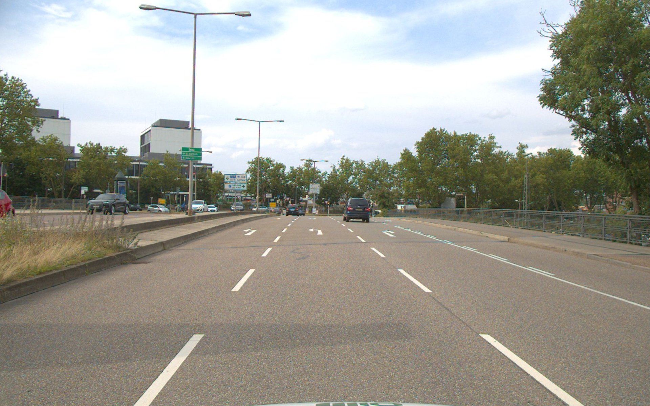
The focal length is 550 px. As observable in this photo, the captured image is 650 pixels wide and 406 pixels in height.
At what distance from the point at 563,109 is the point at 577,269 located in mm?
9777

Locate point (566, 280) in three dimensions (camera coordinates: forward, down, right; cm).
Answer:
(1138, 161, 492)

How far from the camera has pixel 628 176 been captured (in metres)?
20.7

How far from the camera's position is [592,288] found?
10498 millimetres

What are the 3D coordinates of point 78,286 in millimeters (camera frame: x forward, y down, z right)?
(9808, 1484, -4530)

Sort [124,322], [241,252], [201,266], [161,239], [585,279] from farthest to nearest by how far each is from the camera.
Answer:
[161,239], [241,252], [201,266], [585,279], [124,322]

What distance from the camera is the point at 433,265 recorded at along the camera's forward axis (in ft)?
44.2

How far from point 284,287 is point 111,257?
489 centimetres

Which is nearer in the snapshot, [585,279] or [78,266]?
[78,266]

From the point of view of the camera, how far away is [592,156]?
22.0 m

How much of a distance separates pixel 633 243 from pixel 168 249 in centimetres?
1668

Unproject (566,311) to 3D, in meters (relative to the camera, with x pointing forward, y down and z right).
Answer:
(8.13, 1.58, 3.52)

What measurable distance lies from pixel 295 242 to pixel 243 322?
12.6 metres

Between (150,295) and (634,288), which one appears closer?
(150,295)

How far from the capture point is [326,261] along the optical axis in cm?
1407

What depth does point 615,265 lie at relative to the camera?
15.1 meters

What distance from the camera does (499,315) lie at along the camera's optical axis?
24.9ft

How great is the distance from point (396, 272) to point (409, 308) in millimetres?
3958

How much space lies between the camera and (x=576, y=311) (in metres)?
8.09

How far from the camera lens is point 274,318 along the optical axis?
726 cm

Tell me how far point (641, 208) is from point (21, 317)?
69.3ft

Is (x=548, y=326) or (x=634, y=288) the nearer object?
(x=548, y=326)

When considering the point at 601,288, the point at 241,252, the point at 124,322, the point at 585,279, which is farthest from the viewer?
the point at 241,252
